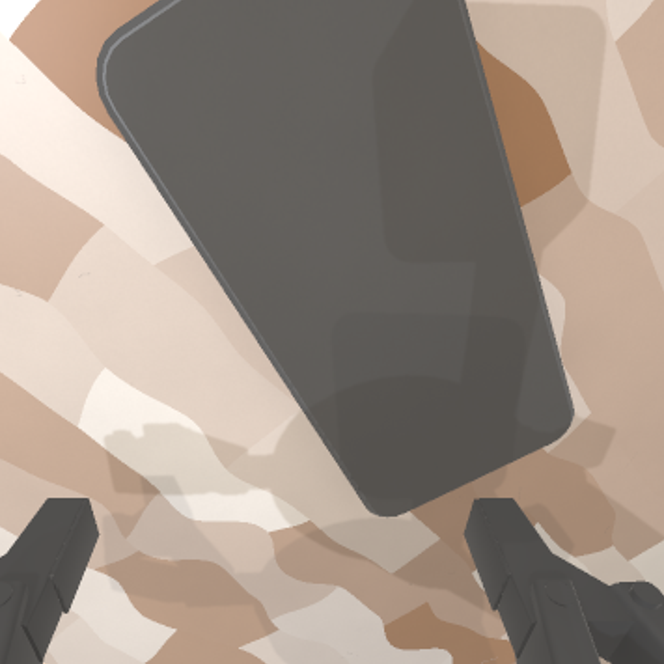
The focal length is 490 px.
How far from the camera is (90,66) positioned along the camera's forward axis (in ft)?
0.327

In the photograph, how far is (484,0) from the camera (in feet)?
0.361

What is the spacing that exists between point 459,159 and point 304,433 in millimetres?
82

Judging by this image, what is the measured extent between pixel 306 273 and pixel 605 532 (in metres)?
0.160

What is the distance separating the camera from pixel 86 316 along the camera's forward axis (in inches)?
4.64

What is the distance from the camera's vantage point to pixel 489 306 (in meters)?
0.129

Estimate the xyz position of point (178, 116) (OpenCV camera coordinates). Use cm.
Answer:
(-3.0, -4.1, 9.9)

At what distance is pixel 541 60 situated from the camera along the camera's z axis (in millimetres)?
117

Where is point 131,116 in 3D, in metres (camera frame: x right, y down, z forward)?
(-0.039, -0.040, 0.097)

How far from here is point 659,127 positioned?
0.421ft

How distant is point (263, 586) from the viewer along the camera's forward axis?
16.7cm

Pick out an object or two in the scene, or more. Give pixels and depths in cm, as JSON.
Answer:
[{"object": "phone", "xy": [353, 185], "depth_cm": 11.1}]

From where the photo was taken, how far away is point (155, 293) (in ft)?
0.391
